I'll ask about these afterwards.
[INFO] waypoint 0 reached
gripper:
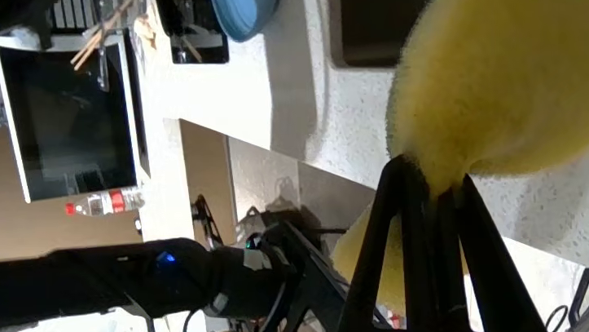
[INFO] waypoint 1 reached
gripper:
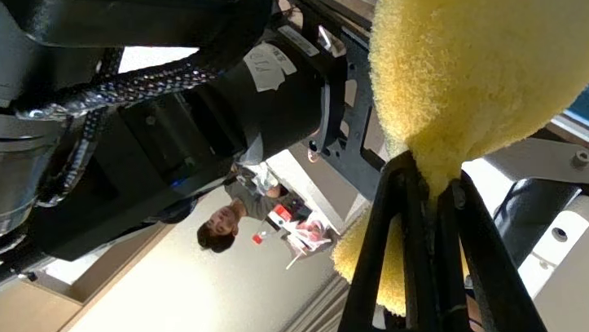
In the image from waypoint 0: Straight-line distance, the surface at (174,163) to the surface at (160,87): 26.9 centimetres.
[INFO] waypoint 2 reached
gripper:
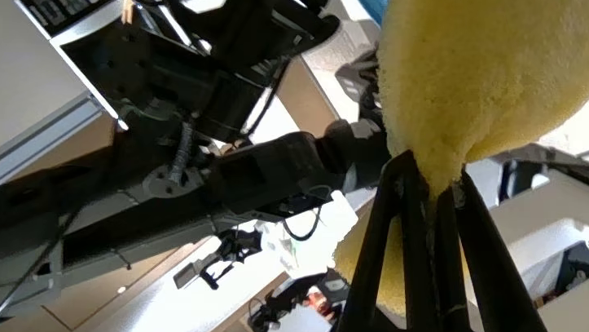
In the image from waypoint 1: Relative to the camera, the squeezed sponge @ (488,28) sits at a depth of 10.9 centimetres.
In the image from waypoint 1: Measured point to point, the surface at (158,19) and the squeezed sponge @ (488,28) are 7.7 centimetres apart.
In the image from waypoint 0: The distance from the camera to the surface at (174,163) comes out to 138.7 centimetres.
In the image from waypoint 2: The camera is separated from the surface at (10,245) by 45.4 centimetres.
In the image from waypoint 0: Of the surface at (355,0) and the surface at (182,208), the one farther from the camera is the surface at (182,208).
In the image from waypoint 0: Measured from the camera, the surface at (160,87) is 117.2 centimetres away.
